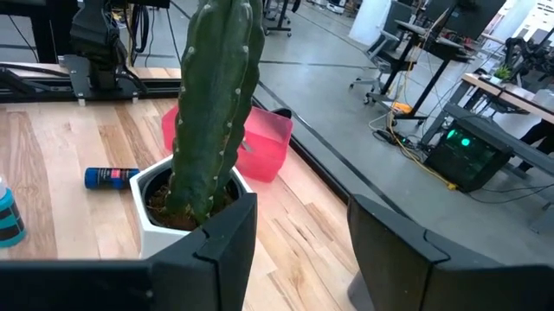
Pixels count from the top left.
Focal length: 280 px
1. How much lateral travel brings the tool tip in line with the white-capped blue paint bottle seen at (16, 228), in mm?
left: 333 mm
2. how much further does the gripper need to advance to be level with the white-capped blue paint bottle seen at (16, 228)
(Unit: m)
roughly 0.195 m
